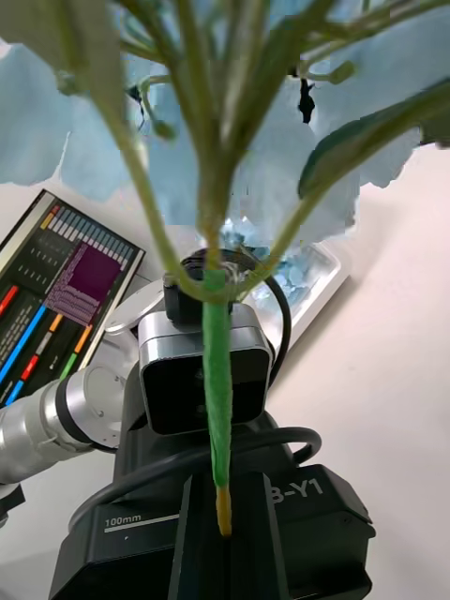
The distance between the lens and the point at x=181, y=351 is 11.6 centimeters.
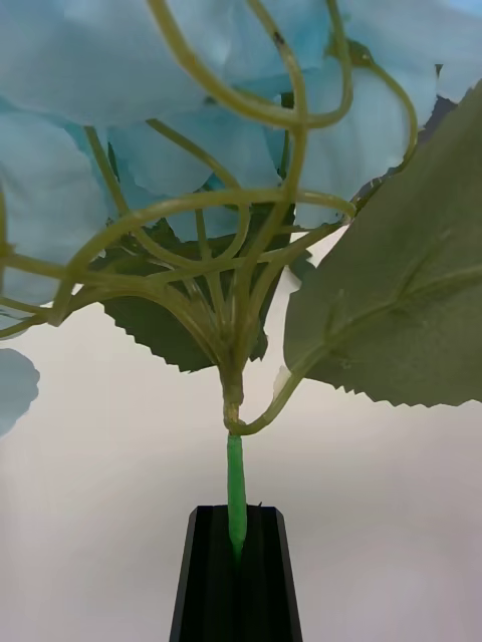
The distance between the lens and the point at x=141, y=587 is 37.8 centimeters.
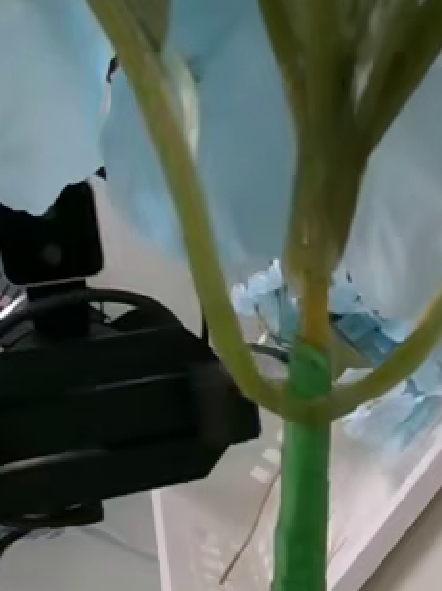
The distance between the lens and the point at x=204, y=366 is 31.5 centimeters.
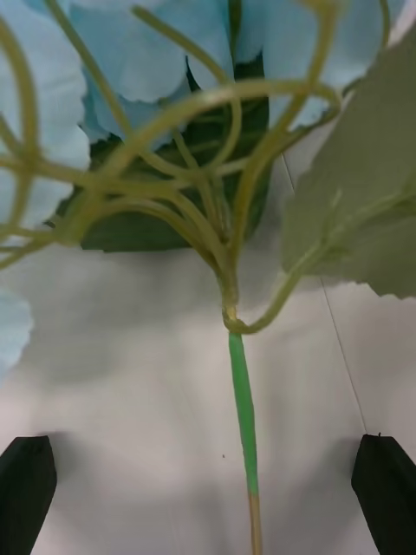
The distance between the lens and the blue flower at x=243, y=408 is 10.2 centimeters.
